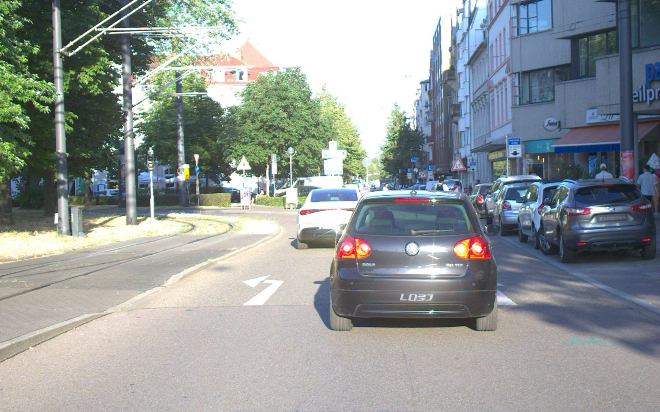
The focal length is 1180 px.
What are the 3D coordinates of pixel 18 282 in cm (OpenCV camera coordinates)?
(-500, 130, 1904)

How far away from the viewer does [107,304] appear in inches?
618

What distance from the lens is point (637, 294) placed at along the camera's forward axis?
16516mm

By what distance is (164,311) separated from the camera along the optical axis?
1468 centimetres

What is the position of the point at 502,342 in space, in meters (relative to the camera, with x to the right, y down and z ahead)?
(1.70, 1.37, 11.50)

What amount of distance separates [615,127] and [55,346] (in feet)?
131

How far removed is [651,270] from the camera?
20.4 metres

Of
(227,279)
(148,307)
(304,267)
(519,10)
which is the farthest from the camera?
(519,10)

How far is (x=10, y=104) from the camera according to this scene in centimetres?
2536

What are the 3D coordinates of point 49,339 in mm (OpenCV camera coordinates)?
(-2737, 1347, 11580)

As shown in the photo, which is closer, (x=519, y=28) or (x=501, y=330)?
(x=501, y=330)

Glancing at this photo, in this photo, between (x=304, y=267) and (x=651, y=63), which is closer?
(x=304, y=267)

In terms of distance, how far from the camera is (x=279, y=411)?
26.8 ft

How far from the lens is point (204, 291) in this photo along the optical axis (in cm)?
1734

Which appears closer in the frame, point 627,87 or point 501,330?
point 501,330

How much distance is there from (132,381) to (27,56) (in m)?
23.1

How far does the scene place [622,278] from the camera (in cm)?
1935

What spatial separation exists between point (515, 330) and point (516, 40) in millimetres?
64465

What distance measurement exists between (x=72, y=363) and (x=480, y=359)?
3.62m

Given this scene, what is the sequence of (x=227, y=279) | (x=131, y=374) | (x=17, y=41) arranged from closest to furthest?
(x=131, y=374)
(x=227, y=279)
(x=17, y=41)

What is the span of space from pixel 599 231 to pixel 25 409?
606 inches

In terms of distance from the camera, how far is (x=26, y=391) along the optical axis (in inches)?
358

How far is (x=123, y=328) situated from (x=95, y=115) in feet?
102
